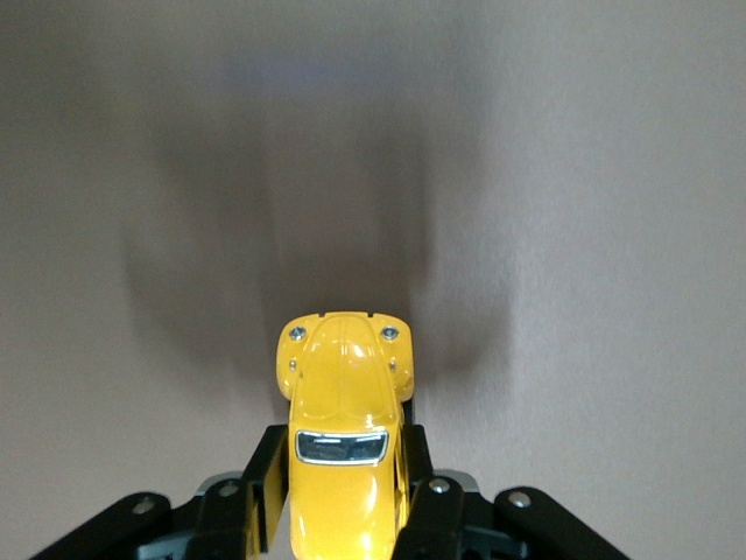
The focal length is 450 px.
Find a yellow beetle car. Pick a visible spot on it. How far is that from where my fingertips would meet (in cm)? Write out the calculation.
Where the fingertips would meet: pixel (346, 446), depth ≈ 16.4 cm
Yellow beetle car: pixel (345, 368), depth ≈ 13.2 cm
Ahead = object depth - fingertip depth = 13.2 - 16.4 = -3.2 cm
Right of the fingertips ≈ 0.2 cm
Down from the fingertips ≈ -3.5 cm
Distance = √(ahead² + right² + down²) = √((-3.2)² + 0.2² + (-3.5)²) = 4.7 cm
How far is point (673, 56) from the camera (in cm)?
13.9
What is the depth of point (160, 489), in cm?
18.1
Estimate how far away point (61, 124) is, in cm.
15.7
